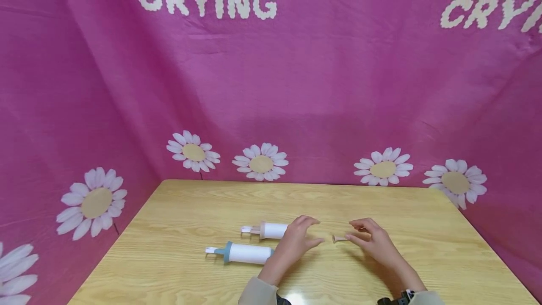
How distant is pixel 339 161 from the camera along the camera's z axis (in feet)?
2.267

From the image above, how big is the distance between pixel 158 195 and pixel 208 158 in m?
0.227

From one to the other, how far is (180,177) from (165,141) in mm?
170

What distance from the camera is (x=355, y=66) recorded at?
497 mm

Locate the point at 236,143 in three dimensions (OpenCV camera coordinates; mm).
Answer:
(-95, -31, 656)

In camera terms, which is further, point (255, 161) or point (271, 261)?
point (255, 161)

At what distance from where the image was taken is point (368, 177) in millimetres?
728

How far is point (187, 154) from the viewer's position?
28.02 inches

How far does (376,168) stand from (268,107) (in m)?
0.416

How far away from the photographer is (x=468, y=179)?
2.043 ft

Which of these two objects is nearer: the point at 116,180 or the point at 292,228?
the point at 292,228

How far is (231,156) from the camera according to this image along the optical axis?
2.254 ft

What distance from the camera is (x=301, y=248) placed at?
449 mm

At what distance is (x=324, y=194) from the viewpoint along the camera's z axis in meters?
0.709

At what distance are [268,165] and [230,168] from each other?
13.3 centimetres

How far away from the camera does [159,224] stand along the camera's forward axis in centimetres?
62.3

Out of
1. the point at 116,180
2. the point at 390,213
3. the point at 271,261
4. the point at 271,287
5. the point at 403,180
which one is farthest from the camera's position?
the point at 403,180

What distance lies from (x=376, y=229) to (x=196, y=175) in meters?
0.594

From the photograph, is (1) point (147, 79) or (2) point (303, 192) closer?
(1) point (147, 79)

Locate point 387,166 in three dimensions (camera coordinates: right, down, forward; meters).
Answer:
(0.383, 0.048, 0.678)

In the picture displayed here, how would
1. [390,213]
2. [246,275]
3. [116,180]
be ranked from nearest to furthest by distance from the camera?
[246,275]
[116,180]
[390,213]

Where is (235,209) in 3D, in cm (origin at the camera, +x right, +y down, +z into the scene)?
(-10.1, 19.9, 66.5)

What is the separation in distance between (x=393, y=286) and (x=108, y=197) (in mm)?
693
